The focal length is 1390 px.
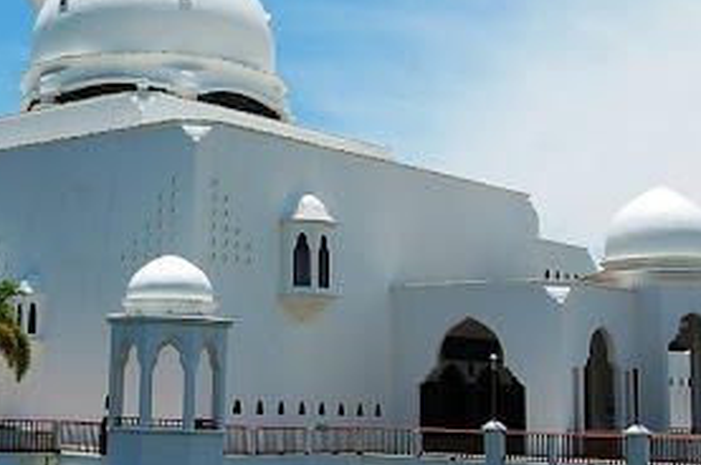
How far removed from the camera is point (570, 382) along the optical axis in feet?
89.2

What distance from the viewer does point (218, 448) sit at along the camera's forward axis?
74.7 feet

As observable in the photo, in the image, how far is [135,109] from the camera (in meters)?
29.1

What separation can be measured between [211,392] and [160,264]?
10.6ft

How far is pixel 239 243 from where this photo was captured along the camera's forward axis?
89.1 ft

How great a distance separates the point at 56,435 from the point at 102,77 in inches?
422

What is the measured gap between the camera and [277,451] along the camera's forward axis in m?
24.8

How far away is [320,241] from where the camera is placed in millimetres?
28172

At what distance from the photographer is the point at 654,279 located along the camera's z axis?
97.0 feet

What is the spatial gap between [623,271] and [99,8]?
13.1m

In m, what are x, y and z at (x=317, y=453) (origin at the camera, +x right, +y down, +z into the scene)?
(-0.61, 3.91, 25.08)

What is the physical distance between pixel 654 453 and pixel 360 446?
554 cm

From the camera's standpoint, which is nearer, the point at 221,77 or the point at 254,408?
the point at 254,408

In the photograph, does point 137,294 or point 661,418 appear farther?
point 661,418

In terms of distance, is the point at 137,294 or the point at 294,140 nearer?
the point at 137,294

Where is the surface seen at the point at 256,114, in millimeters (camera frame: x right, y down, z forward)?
(-2214, -2785, 32856)

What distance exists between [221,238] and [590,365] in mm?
9666

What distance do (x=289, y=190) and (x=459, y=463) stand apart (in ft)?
21.7

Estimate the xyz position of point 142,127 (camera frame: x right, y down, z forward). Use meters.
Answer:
(-4.11, -2.07, 27.30)

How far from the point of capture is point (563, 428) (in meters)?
27.0

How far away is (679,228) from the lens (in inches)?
1171
